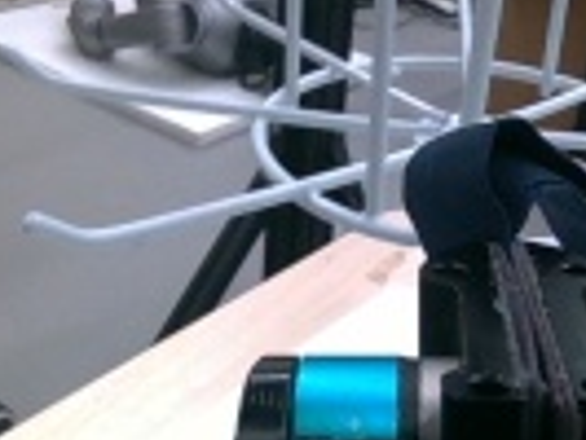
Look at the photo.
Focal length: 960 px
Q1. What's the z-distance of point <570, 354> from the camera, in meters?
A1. It's 0.088 m away.

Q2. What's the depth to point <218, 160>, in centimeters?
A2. The depth is 209.6 cm.

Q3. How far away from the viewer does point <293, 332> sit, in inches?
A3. It's 20.5 in away.

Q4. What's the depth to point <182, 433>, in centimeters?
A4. Looks like 42.0 cm.

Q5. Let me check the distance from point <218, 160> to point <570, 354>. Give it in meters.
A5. It's about 2.020 m.

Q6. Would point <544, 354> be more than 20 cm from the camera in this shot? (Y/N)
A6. N.

